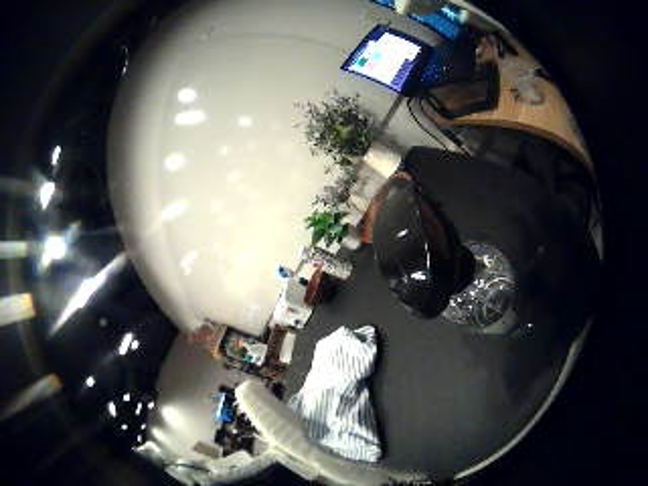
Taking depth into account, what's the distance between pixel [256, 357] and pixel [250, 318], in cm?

50.5 cm

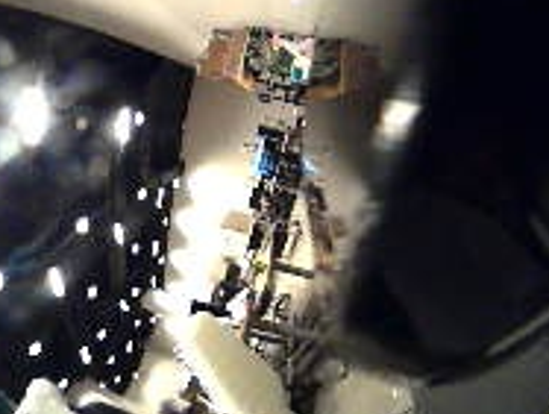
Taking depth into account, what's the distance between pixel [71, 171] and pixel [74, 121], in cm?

77.6 cm

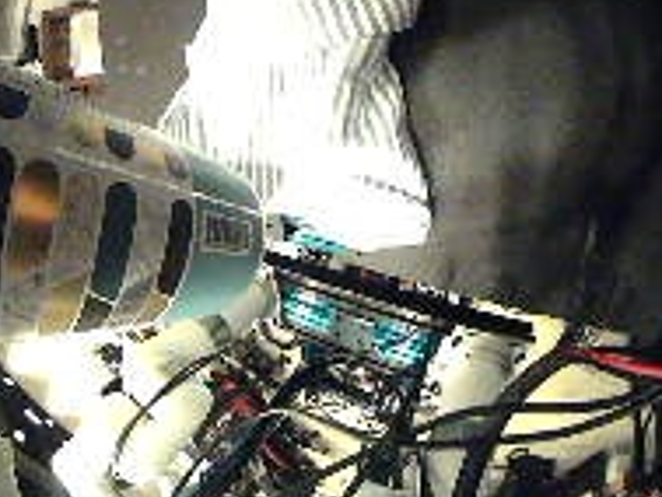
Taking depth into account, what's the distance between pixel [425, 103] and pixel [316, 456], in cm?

370.7 cm

